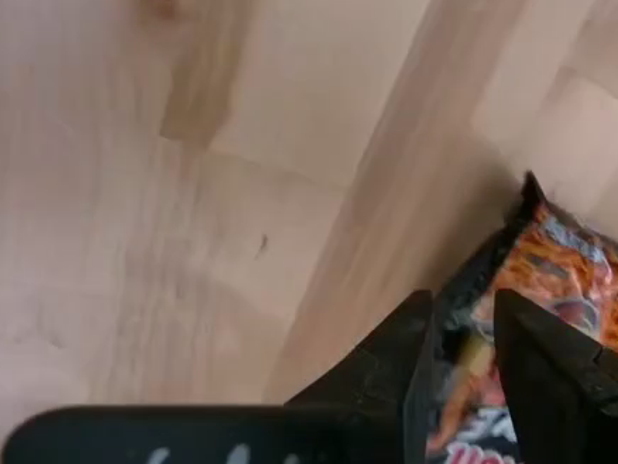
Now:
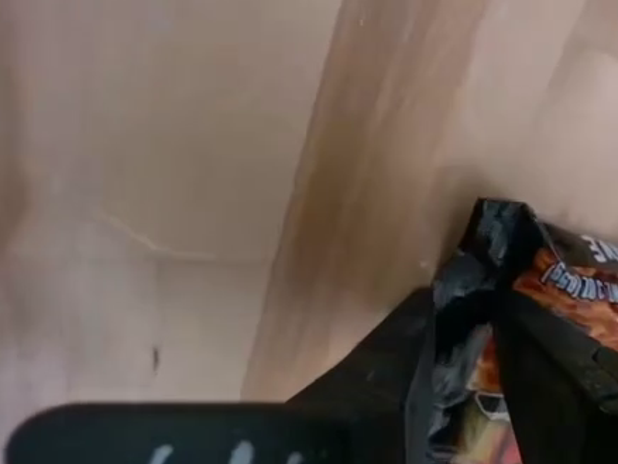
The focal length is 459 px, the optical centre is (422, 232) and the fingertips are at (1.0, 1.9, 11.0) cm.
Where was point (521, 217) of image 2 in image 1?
[527, 181]
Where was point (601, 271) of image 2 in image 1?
[581, 231]
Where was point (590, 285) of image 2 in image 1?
[572, 239]
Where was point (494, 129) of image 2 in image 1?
[507, 119]
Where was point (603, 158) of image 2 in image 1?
[584, 155]
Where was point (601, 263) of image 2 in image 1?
[581, 227]
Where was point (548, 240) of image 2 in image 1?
[544, 202]
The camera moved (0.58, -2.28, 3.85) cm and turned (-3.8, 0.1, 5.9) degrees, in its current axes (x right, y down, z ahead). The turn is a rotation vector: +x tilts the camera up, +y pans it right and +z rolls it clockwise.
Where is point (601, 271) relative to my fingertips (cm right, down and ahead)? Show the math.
Match in image 1: (581, 231)
Lens distortion: small
With the camera's turn undone = (581, 231) rotated by (3.8, -0.1, -5.9) degrees = (578, 184)
Shift in y = 184 − 271 = -87 px
Pixels from centre = 184 − 232 = -48 px
Depth = (focal length × move down − pixels from centre × move ahead) ÷ shift = (459 × (-2.28) − (-48) × 3.85) ÷ (-87) = (-1046.52 − (-184.8)) ÷ (-87) = -861.72 ÷ (-87) = 9.9 cm
Right of the camera = (x − centre x) × depth ÷ focal length = (601 − 422) × 9.9 ÷ 459 = 3.9 cm
Down from the camera = (y − centre y) × depth ÷ focal length = (271 − 232) × 9.9 ÷ 459 = 0.8 cm
From the fingertips = (right, down, depth) − fingertips = (3.9, 0.8, 9.9) − (1.0, 1.9, 11.0) = (2.9, -1.1, -1.1) cm
Between the fingers? maybe
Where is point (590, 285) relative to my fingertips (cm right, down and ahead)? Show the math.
Match in image 1: (572, 239)
Lens distortion: small
With the camera's turn undone = (572, 239) rotated by (3.8, -0.1, -5.9) degrees = (570, 193)
Shift in y = 193 − 285 = -92 px
Pixels from centre = 193 − 232 = -39 px
Depth = (focal length × move down − pixels from centre × move ahead) ÷ shift = (459 × (-2.28) − (-39) × 3.85) ÷ (-92) = (-1046.52 − (-150.15)) ÷ (-92) = -896.37 ÷ (-92) = 9.7 cm
Right of the camera = (x − centre x) × depth ÷ focal length = (590 − 422) × 9.7 ÷ 459 = 3.6 cm
Down from the camera = (y − centre y) × depth ÷ focal length = (285 − 232) × 9.7 ÷ 459 = 1.1 cm
From the fingertips = (right, down, depth) − fingertips = (3.6, 1.1, 9.7) − (1.0, 1.9, 11.0) = (2.6, -0.8, -1.3) cm
Between the fingers? maybe
